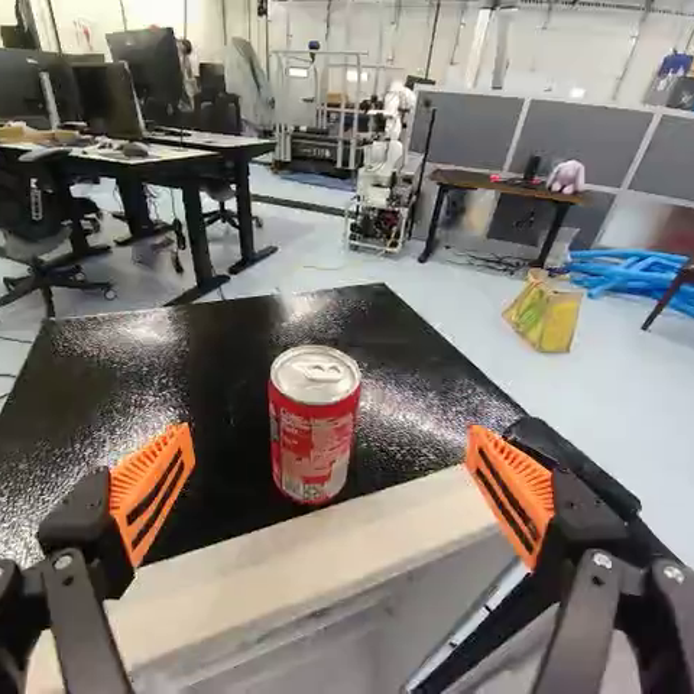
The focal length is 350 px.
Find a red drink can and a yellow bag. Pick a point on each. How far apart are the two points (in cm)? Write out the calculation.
Red drink can: pixel (315, 428), depth: about 19.7 cm
Yellow bag: pixel (545, 310), depth: about 187.8 cm
Offset across the image: about 122.1 cm
Depth offset = 187.8 - 19.7 = 168.1 cm
Total distance = sqrt(offset across the image^2 + depth offset^2) = sqrt(122.1^2 + 168.1^2) = 207.8 cm
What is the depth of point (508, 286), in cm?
263.4
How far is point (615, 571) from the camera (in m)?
0.10
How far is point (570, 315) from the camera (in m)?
1.87
